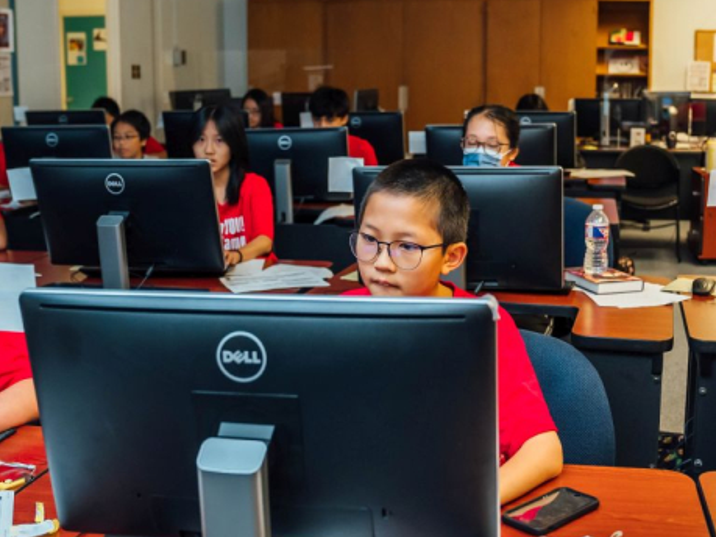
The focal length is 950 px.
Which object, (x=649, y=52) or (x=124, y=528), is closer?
(x=124, y=528)

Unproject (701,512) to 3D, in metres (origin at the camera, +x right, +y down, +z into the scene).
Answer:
(0.52, 0.37, 1.42)

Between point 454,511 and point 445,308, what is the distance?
241 mm

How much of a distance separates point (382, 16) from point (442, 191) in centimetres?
820

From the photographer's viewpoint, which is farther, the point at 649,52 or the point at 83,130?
the point at 649,52

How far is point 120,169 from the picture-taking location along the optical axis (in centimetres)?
267

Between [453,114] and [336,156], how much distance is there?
561cm

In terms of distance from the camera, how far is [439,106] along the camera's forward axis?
9.66 metres

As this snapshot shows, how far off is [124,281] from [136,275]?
0.67 feet

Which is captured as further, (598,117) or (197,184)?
(598,117)

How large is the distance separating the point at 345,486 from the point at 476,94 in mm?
8794

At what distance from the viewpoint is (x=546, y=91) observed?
9377 millimetres

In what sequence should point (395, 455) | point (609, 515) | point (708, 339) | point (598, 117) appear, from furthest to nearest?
point (598, 117) → point (708, 339) → point (609, 515) → point (395, 455)

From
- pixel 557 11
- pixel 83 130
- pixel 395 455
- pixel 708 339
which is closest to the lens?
pixel 395 455

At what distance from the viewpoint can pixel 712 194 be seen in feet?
8.25

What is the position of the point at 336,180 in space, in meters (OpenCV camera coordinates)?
(-0.09, -0.37, 3.96)

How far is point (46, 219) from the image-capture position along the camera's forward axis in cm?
287

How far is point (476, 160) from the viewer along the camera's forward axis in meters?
3.67

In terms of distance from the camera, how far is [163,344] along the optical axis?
106cm

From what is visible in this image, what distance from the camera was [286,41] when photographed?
32.3 feet

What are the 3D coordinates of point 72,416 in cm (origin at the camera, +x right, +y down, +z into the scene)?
(-33, 17, 114)

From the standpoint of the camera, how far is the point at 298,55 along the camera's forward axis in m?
9.85

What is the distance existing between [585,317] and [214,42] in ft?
26.4
